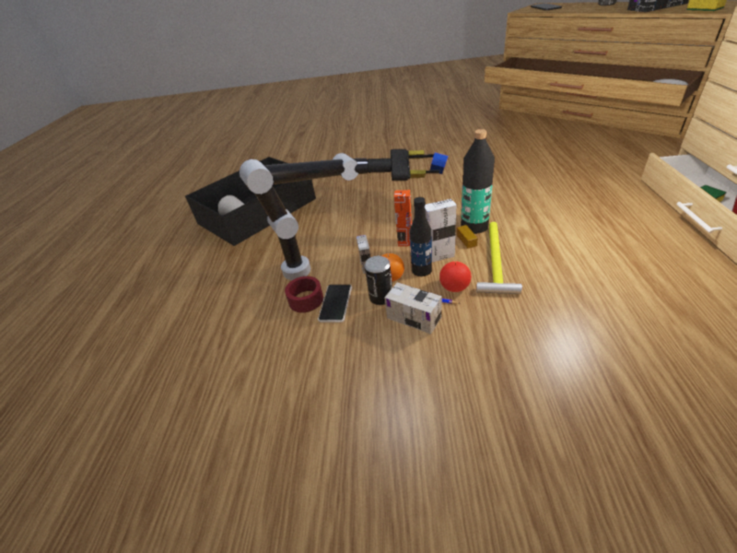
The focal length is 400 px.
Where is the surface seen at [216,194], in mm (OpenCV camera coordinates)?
(-579, -315, 1532)

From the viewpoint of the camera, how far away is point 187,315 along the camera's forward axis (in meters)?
1.128

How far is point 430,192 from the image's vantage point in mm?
1509

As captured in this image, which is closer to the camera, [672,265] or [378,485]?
[378,485]

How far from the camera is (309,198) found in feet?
5.061

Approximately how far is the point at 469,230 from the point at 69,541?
1.160 metres

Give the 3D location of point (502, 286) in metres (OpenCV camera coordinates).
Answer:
(0.347, 0.025, 1.038)

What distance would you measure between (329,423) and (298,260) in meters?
0.510

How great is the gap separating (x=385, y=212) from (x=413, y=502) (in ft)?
3.174

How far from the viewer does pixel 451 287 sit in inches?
40.90

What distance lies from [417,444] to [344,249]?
2.247ft

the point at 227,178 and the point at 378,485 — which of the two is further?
the point at 227,178

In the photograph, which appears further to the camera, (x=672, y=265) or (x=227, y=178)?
(x=227, y=178)

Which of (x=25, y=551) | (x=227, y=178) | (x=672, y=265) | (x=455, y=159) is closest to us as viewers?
(x=25, y=551)

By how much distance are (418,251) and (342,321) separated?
0.279 metres

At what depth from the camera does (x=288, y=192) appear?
1460mm

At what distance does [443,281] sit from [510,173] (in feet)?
2.421

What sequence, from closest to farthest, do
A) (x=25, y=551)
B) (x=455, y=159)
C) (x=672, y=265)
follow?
1. (x=25, y=551)
2. (x=672, y=265)
3. (x=455, y=159)

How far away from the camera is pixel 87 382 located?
97.9cm

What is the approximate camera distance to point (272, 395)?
0.890 meters

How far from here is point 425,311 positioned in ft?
3.063

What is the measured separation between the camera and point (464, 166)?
115.9 cm

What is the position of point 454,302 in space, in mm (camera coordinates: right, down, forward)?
(223, 68, 1038)
